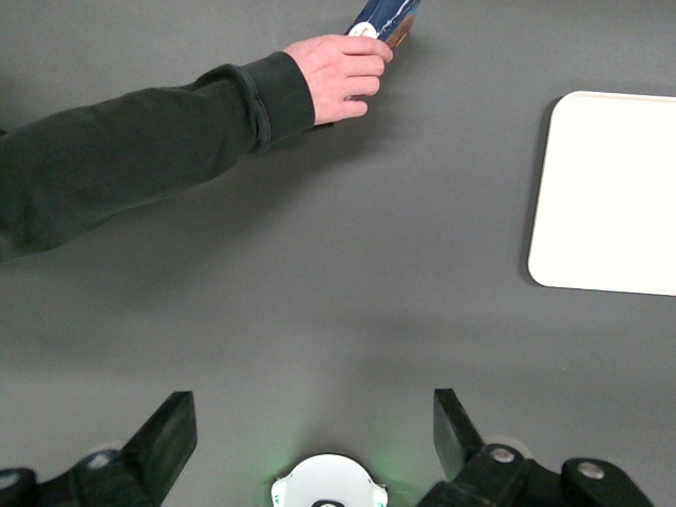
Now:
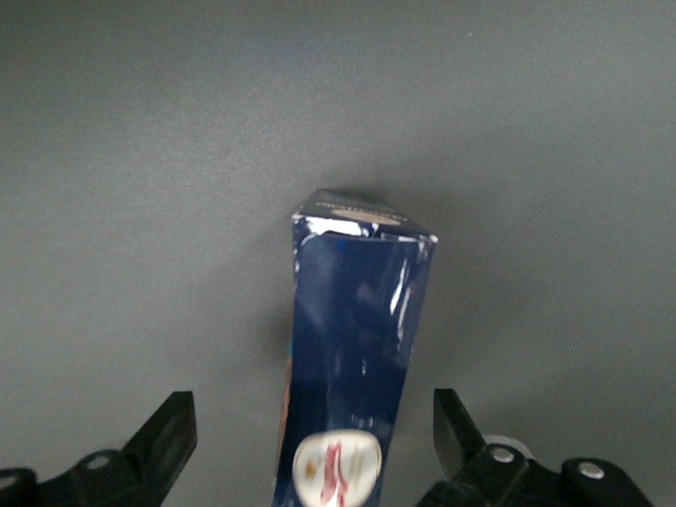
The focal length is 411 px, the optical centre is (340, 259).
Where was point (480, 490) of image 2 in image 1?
on the gripper
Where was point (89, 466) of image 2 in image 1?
on the gripper
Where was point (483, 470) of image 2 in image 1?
on the gripper
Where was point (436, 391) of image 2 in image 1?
on the gripper
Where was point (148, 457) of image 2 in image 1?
on the gripper
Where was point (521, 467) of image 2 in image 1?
on the gripper
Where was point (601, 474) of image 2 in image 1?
on the gripper
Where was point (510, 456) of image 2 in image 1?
on the gripper
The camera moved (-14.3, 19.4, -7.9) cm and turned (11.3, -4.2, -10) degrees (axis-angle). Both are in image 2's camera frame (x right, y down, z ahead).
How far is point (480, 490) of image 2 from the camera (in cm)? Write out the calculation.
Same point in image 1: it moves with the camera, so can't triangulate
Depth by eye ≈ 8.6 cm
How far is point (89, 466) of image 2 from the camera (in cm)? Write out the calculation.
Same point in image 1: it moves with the camera, so can't triangulate
Depth by eye ≈ 10.0 cm
